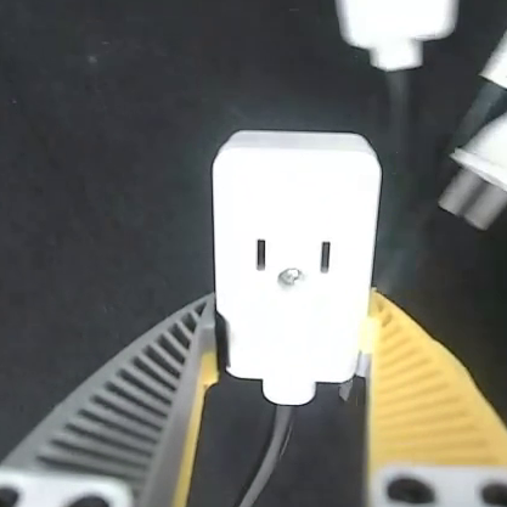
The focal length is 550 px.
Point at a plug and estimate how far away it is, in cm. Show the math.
Pixel: (313, 227)
Edges: (215, 268), (371, 268)
Size in pixels = 371 - 215 = 156 px
Actual size ≈ 3.3 cm
Distance from the camera = focal length × actual size / size in pixels = 550 × 3.3 / 156 = 11.6 cm
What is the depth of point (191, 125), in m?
0.182
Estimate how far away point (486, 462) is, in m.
0.079
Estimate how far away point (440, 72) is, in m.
0.173
